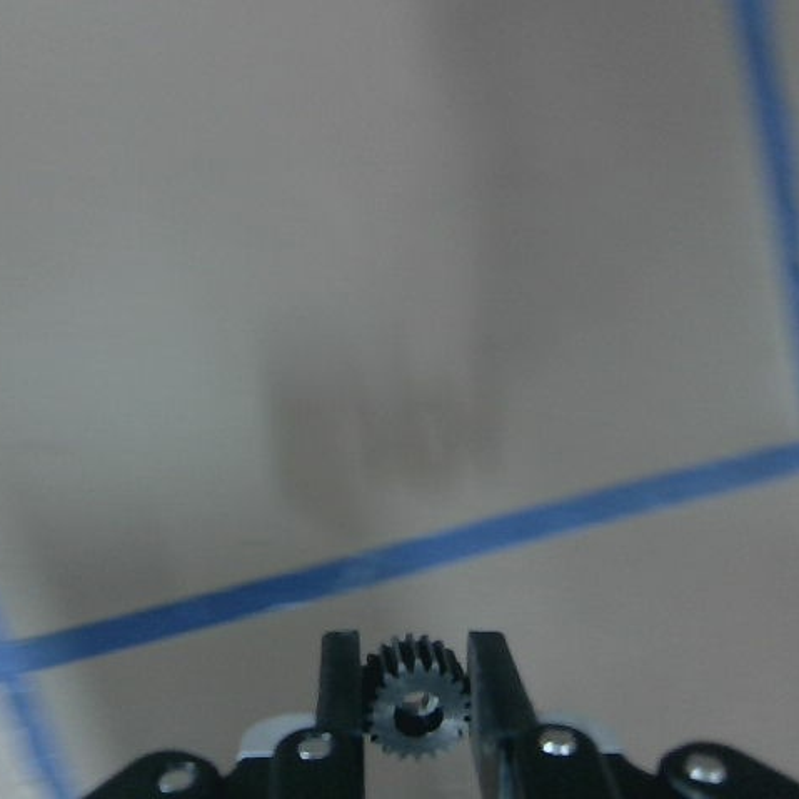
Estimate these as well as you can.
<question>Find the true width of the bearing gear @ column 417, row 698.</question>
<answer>About 1.8 cm.</answer>
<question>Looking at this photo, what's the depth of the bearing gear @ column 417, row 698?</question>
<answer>About 13.9 cm.</answer>
